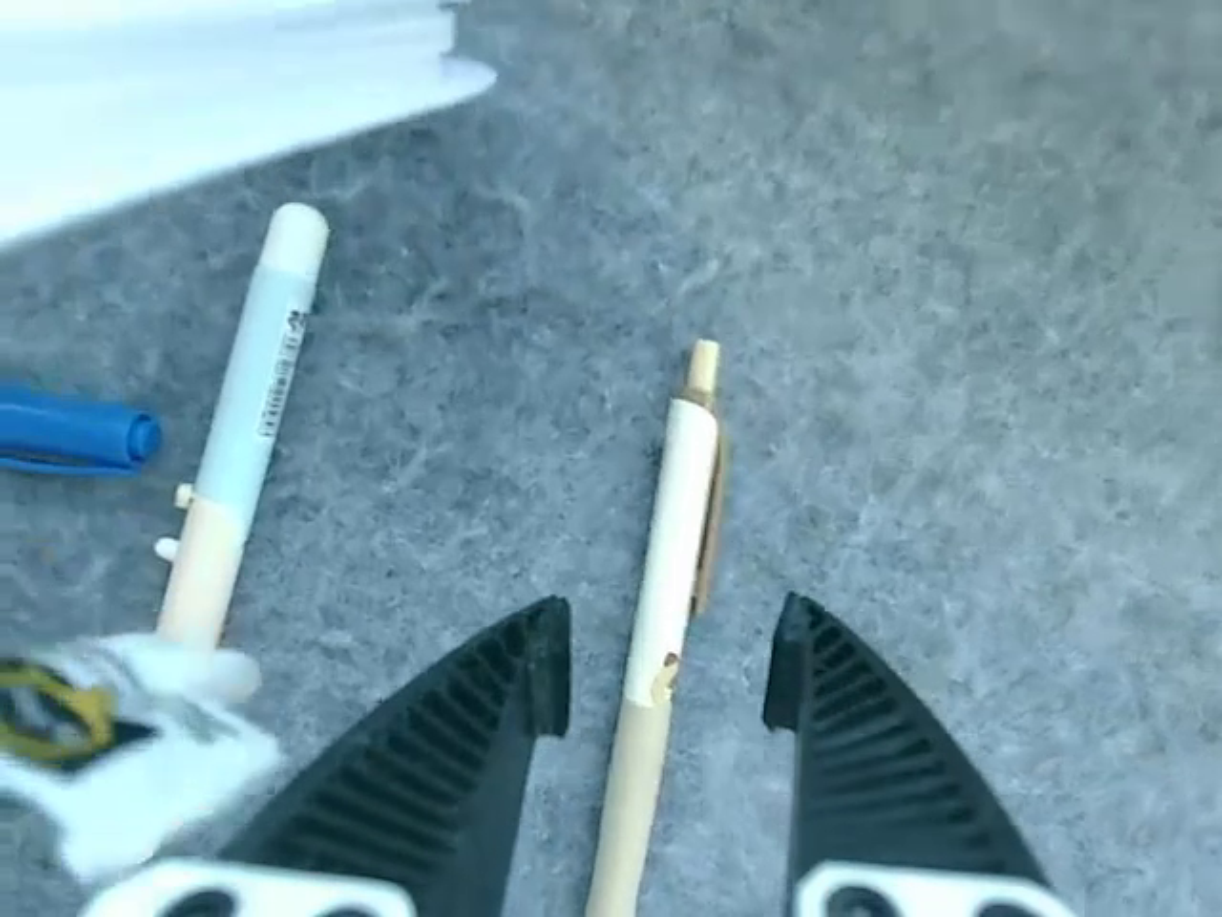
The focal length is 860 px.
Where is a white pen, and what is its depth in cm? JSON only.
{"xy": [239, 440], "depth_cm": 17.7}
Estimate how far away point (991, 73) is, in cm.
18.7
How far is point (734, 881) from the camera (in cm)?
19.0
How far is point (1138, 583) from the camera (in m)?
0.191
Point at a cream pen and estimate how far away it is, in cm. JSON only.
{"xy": [686, 480], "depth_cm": 17.8}
